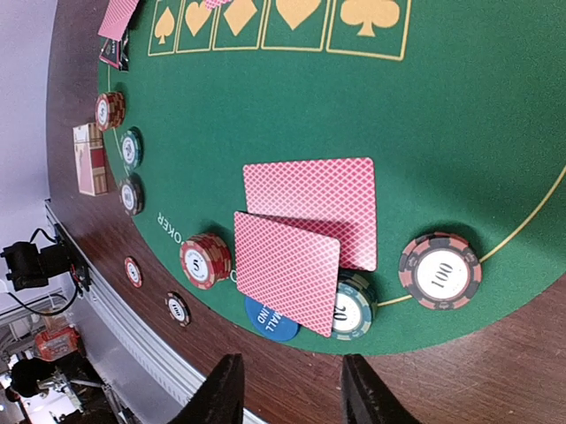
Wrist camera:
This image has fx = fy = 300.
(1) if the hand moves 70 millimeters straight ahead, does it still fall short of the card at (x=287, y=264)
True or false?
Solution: true
